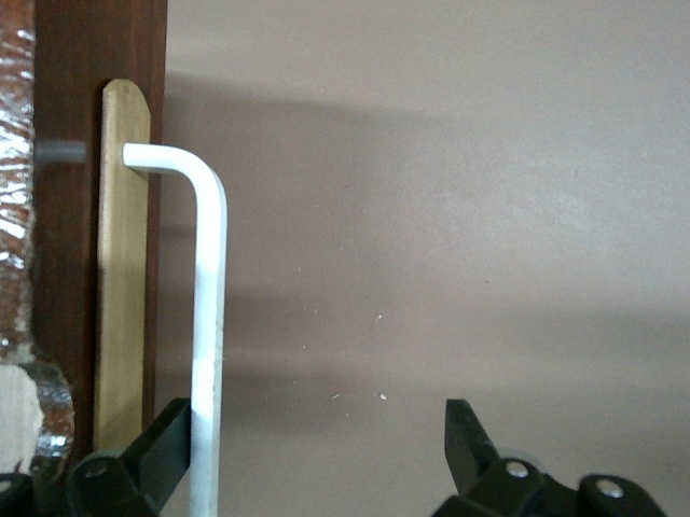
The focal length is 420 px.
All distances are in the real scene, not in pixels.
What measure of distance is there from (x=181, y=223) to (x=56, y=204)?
0.549 ft

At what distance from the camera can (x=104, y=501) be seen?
8.8 centimetres

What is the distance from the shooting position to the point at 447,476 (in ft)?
0.942

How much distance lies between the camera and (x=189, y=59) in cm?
27.9

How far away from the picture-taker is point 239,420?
0.287 metres

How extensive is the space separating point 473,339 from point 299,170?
0.541 feet

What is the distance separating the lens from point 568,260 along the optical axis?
0.925ft

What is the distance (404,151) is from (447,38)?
8.1 centimetres

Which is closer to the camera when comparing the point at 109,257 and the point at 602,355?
the point at 109,257

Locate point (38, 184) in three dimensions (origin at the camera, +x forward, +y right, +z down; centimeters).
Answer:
(11.1, -8.3, -2.1)

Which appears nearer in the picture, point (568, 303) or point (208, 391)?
point (208, 391)

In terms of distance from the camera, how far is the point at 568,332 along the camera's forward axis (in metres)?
0.284

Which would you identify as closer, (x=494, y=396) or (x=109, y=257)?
(x=109, y=257)

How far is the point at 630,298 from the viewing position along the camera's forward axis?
28.3 cm

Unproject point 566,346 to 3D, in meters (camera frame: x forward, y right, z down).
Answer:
(0.284, 0.149, 0.057)

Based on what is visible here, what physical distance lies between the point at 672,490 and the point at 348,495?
0.222m

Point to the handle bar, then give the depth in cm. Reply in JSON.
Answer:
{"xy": [208, 323], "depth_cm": 13.3}

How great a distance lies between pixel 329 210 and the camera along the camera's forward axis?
28.2 cm
